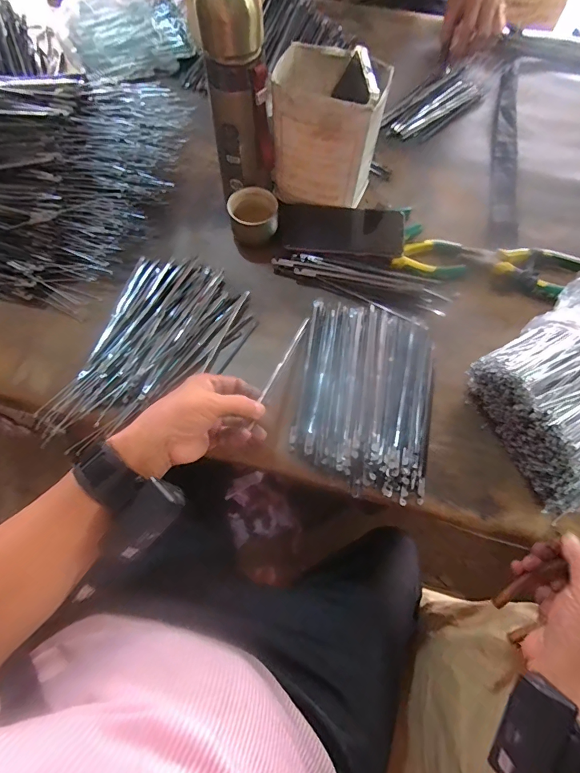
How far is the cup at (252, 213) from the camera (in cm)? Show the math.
Edges: (252, 186), (252, 247)
Actual span ≈ 7.9 cm
Span in the image = 247 − 186 = 61 px
Focal length ≈ 420 px
Depth = focal length × actual span / span in the image = 420 × 7.9 / 61 = 54.4 cm
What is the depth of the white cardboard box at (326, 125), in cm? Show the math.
Edges: (329, 46), (329, 206)
Actual span ≈ 19.9 cm
Span in the image = 206 − 46 = 160 px
Depth = focal length × actual span / span in the image = 420 × 19.9 / 160 = 52.2 cm
